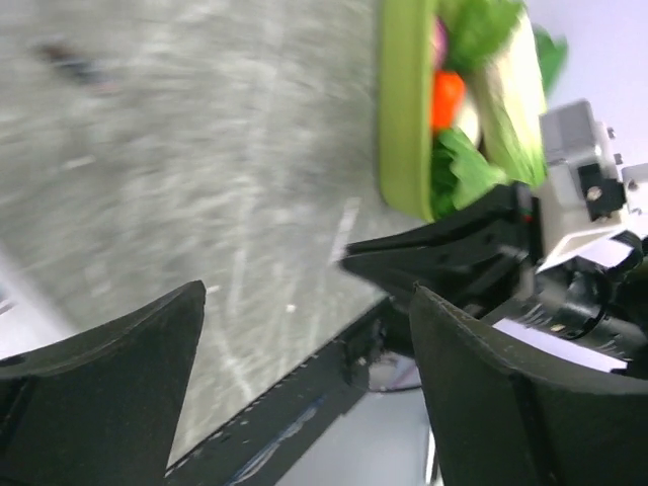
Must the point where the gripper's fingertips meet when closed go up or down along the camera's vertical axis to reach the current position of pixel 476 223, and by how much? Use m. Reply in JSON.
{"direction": "up", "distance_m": 0.031}

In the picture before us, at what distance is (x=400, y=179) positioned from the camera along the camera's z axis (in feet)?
1.582

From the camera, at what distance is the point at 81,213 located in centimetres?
25.0

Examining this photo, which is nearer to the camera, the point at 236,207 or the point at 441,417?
the point at 441,417

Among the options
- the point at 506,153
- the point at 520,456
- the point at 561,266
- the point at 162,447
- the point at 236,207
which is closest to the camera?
the point at 520,456

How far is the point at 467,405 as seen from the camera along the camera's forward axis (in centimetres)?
9.4

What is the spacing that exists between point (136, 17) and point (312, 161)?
8.03 inches

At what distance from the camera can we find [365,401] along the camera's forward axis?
0.583m

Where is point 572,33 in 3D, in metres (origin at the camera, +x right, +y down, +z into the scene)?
(0.363, -0.308, 0.570)

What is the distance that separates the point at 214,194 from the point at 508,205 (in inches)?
8.70

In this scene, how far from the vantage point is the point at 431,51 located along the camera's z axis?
0.418m

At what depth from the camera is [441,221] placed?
26.4 centimetres

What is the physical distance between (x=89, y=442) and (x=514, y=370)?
0.275 ft

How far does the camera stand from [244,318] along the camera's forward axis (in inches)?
14.72

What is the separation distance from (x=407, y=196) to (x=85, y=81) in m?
0.351

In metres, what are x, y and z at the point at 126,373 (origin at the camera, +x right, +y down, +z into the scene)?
(-0.045, 0.029, 0.090)

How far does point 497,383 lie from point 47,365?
86 mm

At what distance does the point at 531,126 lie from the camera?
513 mm

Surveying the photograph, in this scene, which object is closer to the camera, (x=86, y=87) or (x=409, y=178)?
(x=86, y=87)

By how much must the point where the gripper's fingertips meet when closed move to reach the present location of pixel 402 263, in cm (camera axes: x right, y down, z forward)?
(6.1, -0.5, 12.3)

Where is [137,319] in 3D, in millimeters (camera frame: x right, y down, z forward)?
(-49, 19, 104)

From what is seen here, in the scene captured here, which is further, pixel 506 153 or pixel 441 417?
pixel 506 153

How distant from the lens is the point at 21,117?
0.219 metres

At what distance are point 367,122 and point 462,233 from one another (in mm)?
275

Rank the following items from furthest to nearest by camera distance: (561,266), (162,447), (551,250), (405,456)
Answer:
1. (405,456)
2. (561,266)
3. (551,250)
4. (162,447)

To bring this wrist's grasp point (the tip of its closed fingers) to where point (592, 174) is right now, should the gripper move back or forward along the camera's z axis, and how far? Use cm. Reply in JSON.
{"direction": "forward", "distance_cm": 3.1}

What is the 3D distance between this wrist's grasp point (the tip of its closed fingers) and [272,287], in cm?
25.3
